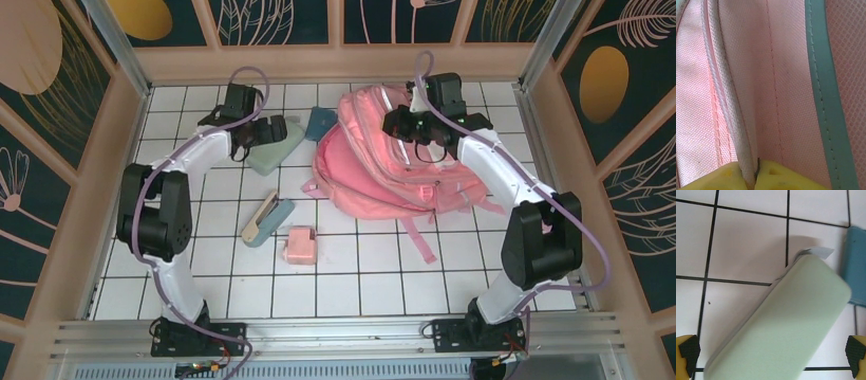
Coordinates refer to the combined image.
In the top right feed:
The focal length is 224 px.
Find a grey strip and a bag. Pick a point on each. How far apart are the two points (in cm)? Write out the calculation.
Grey strip: at (822, 78), depth: about 9.7 cm
Bag: at (735, 56), depth: about 9.6 cm
Gap across the image: about 3.9 cm
Depth gap = 9.7 - 9.6 = 0.1 cm
Distance = sqrt(gap across the image^2 + depth gap^2) = sqrt(3.9^2 + 0.1^2) = 3.9 cm
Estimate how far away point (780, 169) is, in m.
0.080
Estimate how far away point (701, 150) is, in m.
0.107
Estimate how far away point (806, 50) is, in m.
0.102
